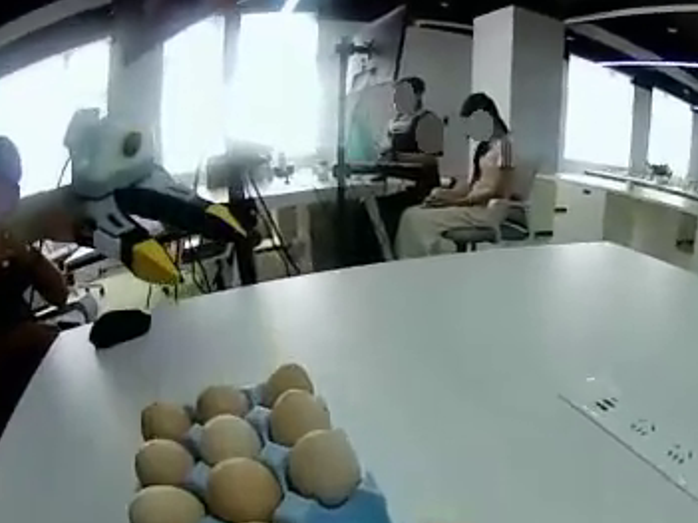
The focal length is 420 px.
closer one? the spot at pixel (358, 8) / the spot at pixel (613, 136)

spot at pixel (358, 8)

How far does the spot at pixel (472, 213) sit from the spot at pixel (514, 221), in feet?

0.8

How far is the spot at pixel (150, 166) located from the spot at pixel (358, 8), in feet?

15.6

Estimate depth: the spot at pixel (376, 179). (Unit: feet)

7.2

